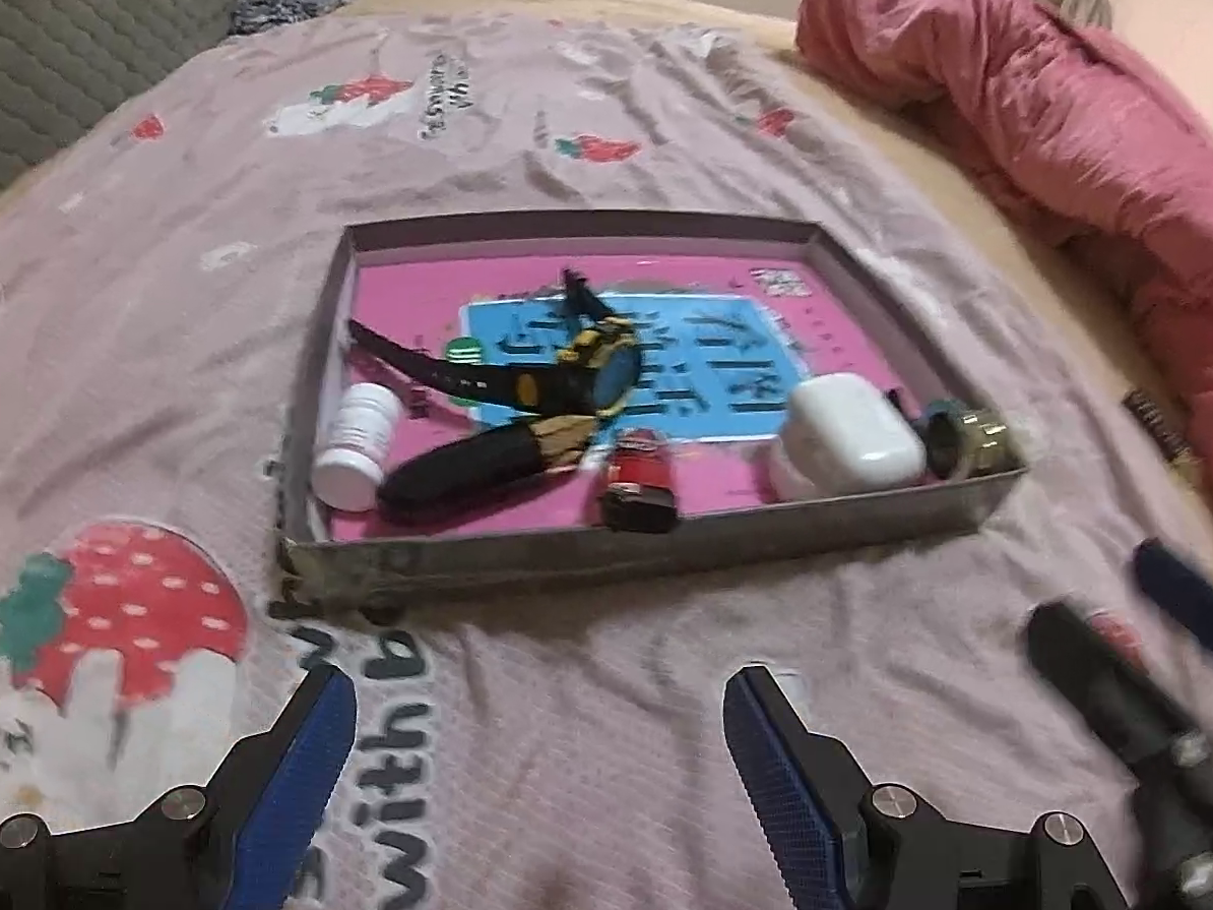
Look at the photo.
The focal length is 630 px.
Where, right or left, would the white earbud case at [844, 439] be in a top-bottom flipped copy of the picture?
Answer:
Right
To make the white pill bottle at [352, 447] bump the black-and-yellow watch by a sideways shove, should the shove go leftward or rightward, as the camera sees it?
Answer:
Rightward
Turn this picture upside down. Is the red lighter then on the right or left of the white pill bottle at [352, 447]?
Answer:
Left
